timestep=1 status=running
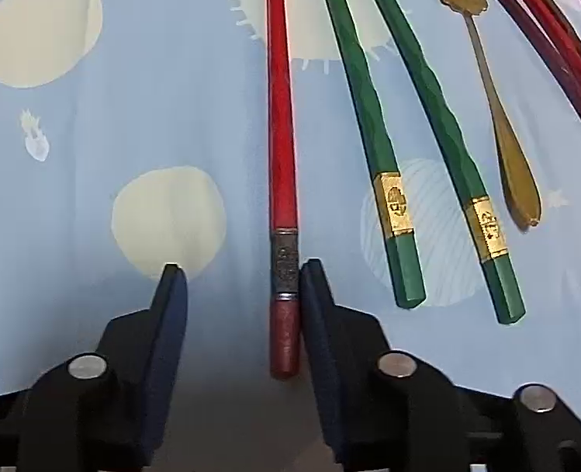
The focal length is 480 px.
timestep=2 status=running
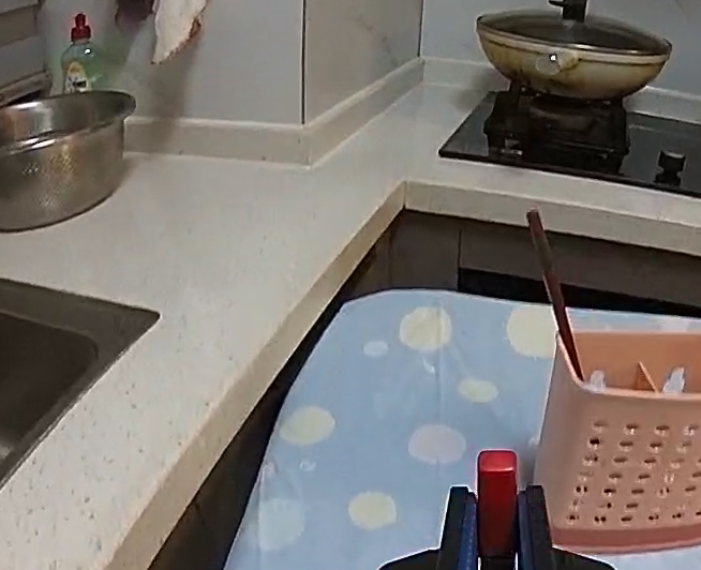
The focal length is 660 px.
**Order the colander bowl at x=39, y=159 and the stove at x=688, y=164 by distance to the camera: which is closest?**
The colander bowl.

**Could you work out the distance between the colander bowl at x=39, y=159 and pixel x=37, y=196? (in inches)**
1.9 in.

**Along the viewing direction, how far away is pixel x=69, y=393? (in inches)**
18.7 in.

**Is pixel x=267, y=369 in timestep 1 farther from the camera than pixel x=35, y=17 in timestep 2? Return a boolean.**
False

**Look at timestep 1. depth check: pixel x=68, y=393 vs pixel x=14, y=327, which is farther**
Pixel x=14, y=327.

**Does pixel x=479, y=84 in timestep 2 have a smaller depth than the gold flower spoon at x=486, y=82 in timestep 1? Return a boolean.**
False

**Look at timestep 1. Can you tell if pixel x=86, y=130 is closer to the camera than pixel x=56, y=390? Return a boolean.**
False

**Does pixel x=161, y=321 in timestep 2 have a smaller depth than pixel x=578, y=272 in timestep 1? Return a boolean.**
False

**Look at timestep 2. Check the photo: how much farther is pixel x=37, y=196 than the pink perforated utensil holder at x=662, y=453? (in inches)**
14.8 in.

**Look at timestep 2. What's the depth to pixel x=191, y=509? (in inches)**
18.0 in.

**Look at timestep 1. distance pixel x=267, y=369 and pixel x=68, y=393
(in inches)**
2.4 in.

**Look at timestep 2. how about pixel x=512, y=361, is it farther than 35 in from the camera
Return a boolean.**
False

